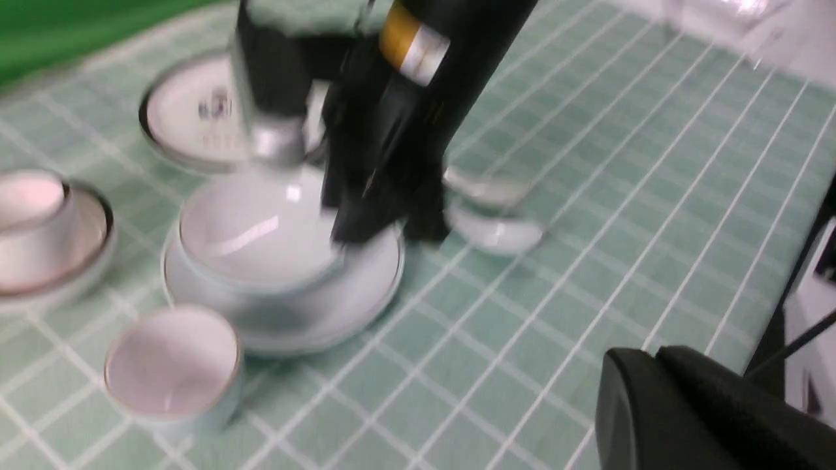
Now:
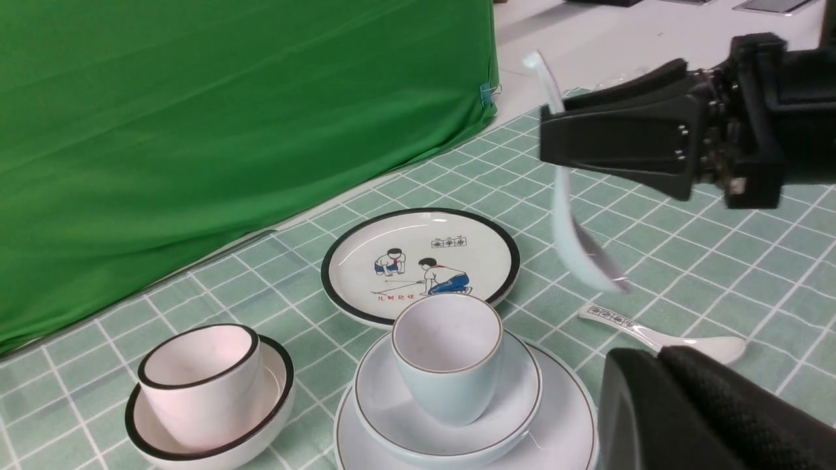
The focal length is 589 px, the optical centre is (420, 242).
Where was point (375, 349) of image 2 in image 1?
[197, 195]
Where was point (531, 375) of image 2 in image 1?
hidden
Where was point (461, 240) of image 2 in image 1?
hidden
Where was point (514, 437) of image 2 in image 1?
[324, 268]
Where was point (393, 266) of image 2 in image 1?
[218, 112]
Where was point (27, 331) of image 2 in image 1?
out of view
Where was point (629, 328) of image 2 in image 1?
hidden
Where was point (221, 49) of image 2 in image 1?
out of view
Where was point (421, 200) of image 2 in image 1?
hidden
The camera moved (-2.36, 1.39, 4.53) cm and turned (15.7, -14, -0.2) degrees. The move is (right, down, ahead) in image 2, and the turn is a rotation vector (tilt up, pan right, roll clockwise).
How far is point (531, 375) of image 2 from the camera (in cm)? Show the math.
In image 1: hidden, so can't triangulate
Depth by eye ~ 40.0 cm
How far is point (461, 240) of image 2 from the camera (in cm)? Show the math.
In image 1: hidden, so can't triangulate
Depth by eye ~ 60.7 cm
